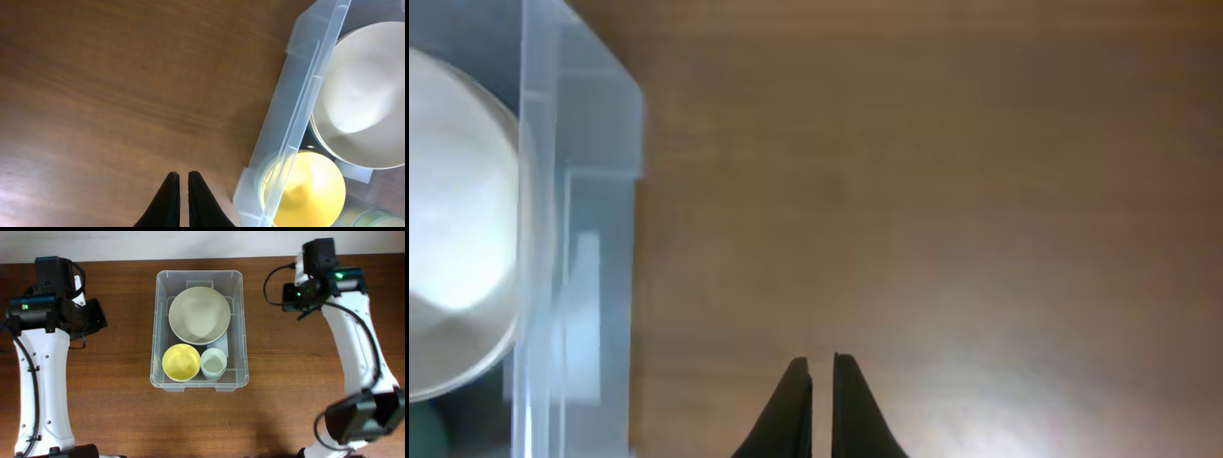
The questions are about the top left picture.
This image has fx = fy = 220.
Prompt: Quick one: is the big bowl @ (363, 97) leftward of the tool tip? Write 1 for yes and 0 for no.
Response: 0

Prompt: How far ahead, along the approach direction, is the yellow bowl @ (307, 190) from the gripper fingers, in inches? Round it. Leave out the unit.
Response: 7

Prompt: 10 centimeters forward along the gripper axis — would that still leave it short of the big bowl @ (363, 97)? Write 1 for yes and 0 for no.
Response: 1

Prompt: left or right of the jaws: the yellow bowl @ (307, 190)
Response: right

